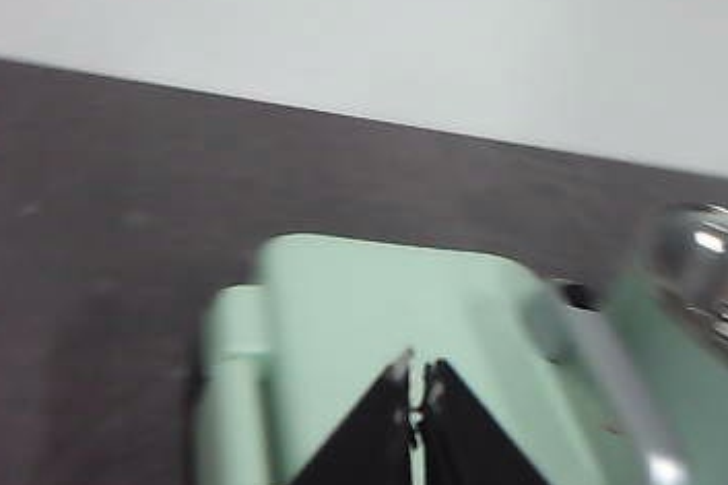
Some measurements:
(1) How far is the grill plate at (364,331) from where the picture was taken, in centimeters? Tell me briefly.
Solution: I'd say 44.6 cm.
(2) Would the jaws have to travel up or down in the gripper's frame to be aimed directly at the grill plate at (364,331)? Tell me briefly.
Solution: Go down.
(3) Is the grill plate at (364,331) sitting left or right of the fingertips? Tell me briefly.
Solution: Easy: left.
